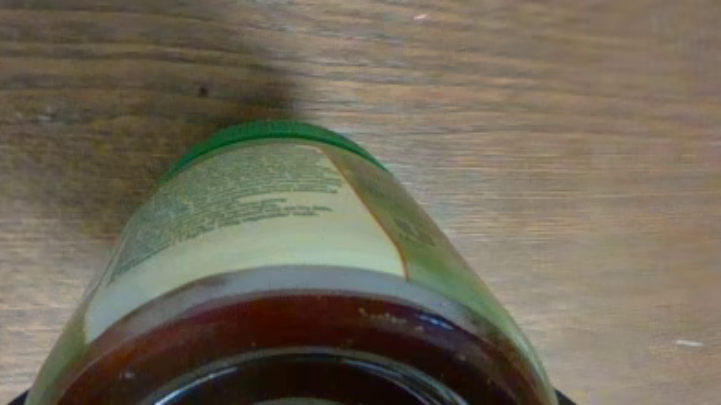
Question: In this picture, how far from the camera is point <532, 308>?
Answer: Roughly 0.221 m.

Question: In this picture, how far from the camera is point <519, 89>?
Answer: Roughly 0.193 m.

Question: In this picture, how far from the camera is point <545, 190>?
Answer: Roughly 0.209 m.

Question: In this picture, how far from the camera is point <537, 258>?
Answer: Roughly 0.216 m.

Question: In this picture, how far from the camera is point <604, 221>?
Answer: Roughly 0.228 m.

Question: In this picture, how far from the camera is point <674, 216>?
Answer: Roughly 0.247 m.

